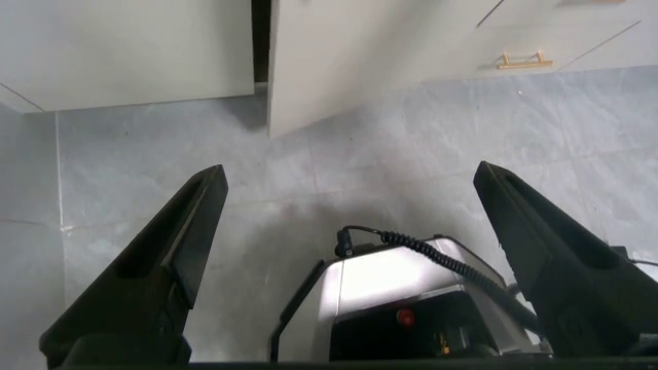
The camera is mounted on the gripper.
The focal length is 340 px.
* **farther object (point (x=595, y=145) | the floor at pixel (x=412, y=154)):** Point (x=595, y=145)
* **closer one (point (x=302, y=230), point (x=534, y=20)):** Point (x=534, y=20)
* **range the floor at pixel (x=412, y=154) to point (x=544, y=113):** 46.5 centimetres
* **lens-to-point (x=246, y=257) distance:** 76.5 centimetres
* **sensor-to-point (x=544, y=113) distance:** 99.4 centimetres
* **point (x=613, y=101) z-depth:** 105.7 centimetres
